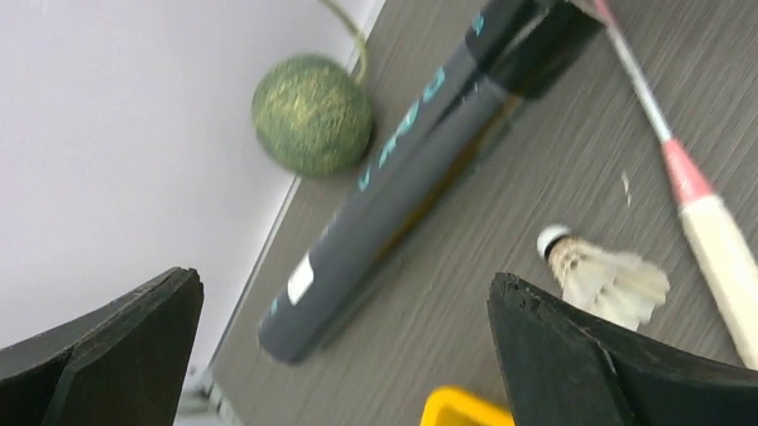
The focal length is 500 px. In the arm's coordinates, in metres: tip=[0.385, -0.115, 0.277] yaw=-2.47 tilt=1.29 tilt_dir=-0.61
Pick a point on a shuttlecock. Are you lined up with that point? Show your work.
Shuttlecock: at (615, 286)
Going straight down, the gripper lands at: (622, 329)
Offset right in the image ≈ 0.013 m
Offset up in the image ≈ 0.023 m
Image right, in the arm's axes = (cos(yaw), sin(yaw)) = (cos(-2.47), sin(-2.47)) = (-0.783, -0.622)
Image up, in the arm's axes = (-sin(yaw), cos(yaw)) = (0.622, -0.783)
Move = offset right × image right + offset up × image up = 0.013 × (-0.783, -0.622) + 0.023 × (0.622, -0.783) = (0.004, -0.026) m
New position = tip + move = (0.385, -0.115) + (0.004, -0.026) = (0.389, -0.141) m
Length of the move = √(0.004² + (-0.026)²) = 0.026 m
Lined up (within 0.02 m)? 0.026 ≥ 0.02, so no
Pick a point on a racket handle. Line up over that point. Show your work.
Racket handle: at (714, 235)
Going straight down, the gripper lands at: (622, 329)
Offset right in the image ≈ 0.064 m
Offset up in the image ≈ 0.048 m
Image right, in the arm's axes = (cos(yaw), sin(yaw)) = (cos(-2.47), sin(-2.47)) = (-0.783, -0.622)
Image up, in the arm's axes = (-sin(yaw), cos(yaw)) = (0.622, -0.783)
Move = offset right × image right + offset up × image up = 0.064 × (-0.783, -0.622) + 0.048 × (0.622, -0.783) = (-0.020, -0.077) m
New position = tip + move = (0.385, -0.115) + (-0.020, -0.077) = (0.365, -0.192) m
Length of the move = √((-0.020)² + (-0.077)²) = 0.080 m
Lined up before moving (within 0.02 m)? 0.080 ≥ 0.02, so no
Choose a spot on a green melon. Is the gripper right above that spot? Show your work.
Green melon: at (312, 113)
Going straight down, the gripper lands at: (622, 329)
Offset right in the image ≈ -0.195 m
Offset up in the image ≈ 0.196 m
Image right, in the arm's axes = (cos(yaw), sin(yaw)) = (cos(-2.47), sin(-2.47)) = (-0.783, -0.622)
Image up, in the arm's axes = (-sin(yaw), cos(yaw)) = (0.622, -0.783)
Move = offset right × image right + offset up × image up = -0.195 × (-0.783, -0.622) + 0.196 × (0.622, -0.783) = (0.275, -0.032) m
New position = tip + move = (0.385, -0.115) + (0.275, -0.032) = (0.660, -0.147) m
Length of the move = √(0.275² + (-0.032)²) = 0.277 m
Lined up (within 0.02 m)? 0.277 ≥ 0.02, so no
